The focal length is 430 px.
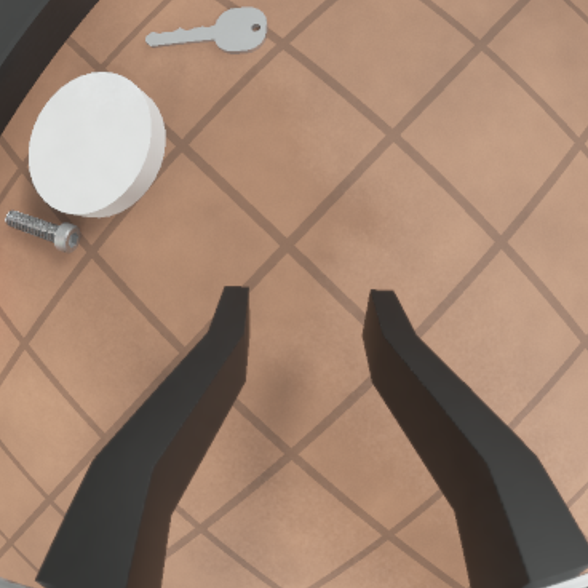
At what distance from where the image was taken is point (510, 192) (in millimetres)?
155

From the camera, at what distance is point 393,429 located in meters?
0.17

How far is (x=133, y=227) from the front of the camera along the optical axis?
0.17m

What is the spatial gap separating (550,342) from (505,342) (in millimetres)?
21

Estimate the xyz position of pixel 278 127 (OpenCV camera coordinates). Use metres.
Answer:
(-0.006, -0.065, 0.161)

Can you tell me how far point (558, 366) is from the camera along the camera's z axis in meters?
0.16

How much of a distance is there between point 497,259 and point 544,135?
0.189ft

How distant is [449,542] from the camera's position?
16.8 centimetres

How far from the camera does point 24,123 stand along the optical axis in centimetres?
17.1

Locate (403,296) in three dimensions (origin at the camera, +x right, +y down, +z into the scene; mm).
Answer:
(42, 1, 162)

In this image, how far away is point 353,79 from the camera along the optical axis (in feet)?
0.52

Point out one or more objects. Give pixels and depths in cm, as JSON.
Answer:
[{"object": "cap", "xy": [96, 146], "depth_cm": 15.3}, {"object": "bolt", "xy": [58, 234], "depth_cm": 16.0}, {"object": "key", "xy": [224, 32], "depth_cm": 15.7}]

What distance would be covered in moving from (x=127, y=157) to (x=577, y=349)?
0.656ft

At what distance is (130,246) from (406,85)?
5.15 inches

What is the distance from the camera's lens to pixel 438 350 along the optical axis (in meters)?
0.16
